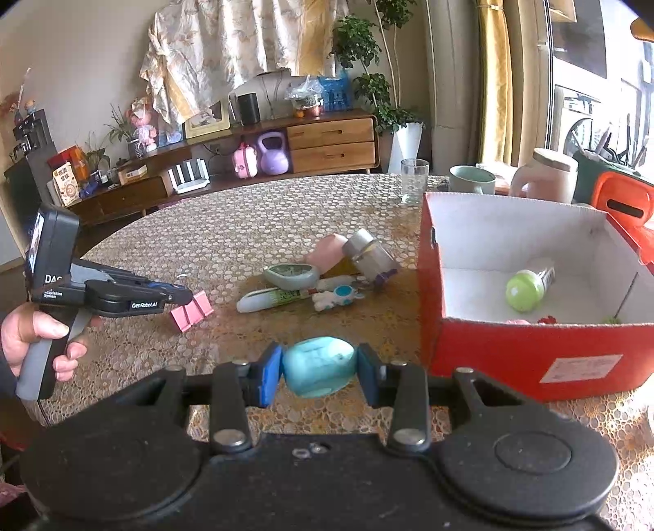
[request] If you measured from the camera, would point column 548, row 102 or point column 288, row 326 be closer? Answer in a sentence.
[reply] Point column 288, row 326 is nearer the lens.
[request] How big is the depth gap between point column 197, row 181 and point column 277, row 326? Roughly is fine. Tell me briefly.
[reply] Approximately 1473 millimetres.
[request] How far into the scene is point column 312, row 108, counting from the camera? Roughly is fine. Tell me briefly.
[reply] 1593 millimetres from the camera.
